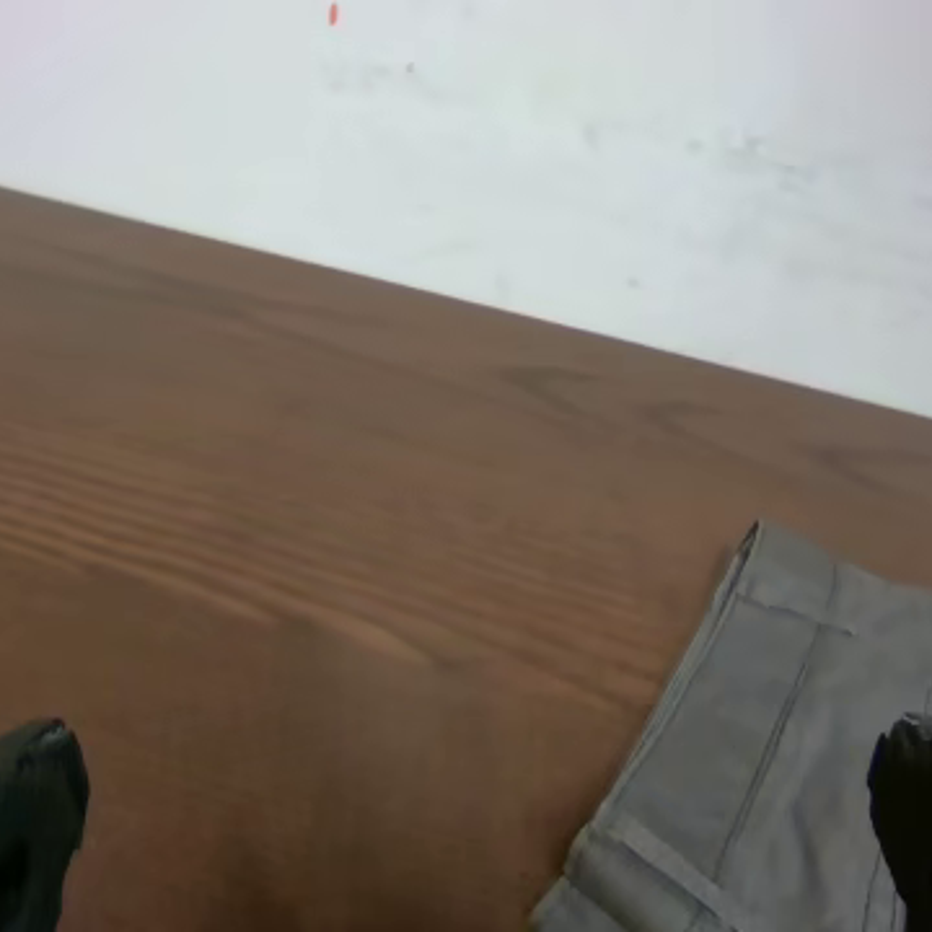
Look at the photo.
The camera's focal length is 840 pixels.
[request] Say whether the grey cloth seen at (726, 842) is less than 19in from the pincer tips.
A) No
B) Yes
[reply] B
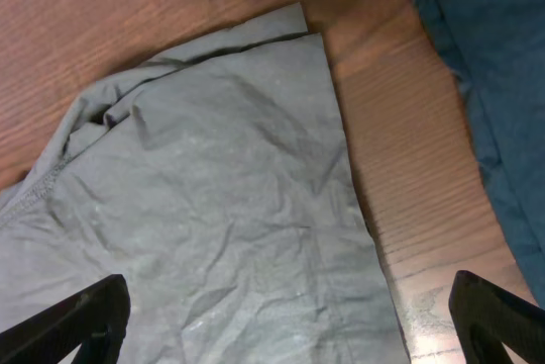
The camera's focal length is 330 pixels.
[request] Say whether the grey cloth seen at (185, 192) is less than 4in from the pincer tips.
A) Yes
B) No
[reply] B
